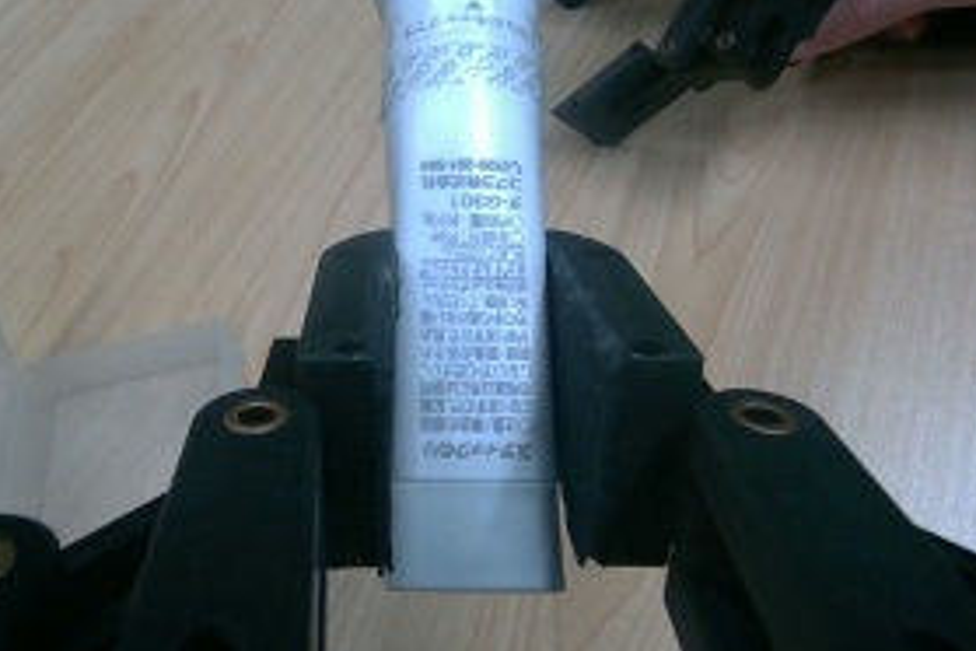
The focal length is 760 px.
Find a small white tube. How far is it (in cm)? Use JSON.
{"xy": [474, 523], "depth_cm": 8.9}
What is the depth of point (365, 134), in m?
0.298
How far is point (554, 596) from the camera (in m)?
0.190
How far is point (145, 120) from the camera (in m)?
0.330
